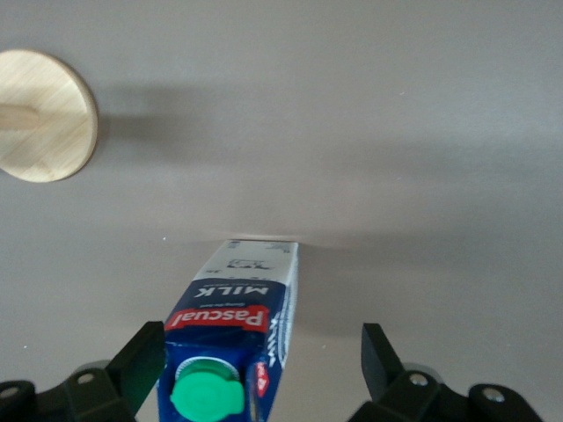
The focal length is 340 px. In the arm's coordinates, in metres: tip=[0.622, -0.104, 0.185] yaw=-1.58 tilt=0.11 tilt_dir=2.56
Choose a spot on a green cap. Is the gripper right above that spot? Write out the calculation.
Green cap: pixel (208, 395)
Spot straight below the gripper: (269, 312)
Offset right in the image ≈ -0.027 m
Offset up in the image ≈ -0.024 m
Image right, in the arm's axes = (cos(yaw), sin(yaw)) = (cos(-1.58), sin(-1.58)) = (-0.009, -1.000)
Image up, in the arm's axes = (-sin(yaw), cos(yaw)) = (1.000, -0.009)
Move = offset right · image right + offset up · image up = -0.027 · (-0.009, -1.000) + (-0.024) · (1.000, -0.009) = (-0.024, 0.027) m
Goal = tip + move = (0.622, -0.104) + (-0.024, 0.027) = (0.598, -0.077) m
Length of the move = √((-0.024)² + 0.027²) = 0.036 m
Lined up (within 0.02 m)? 0.036 ≥ 0.02, so no
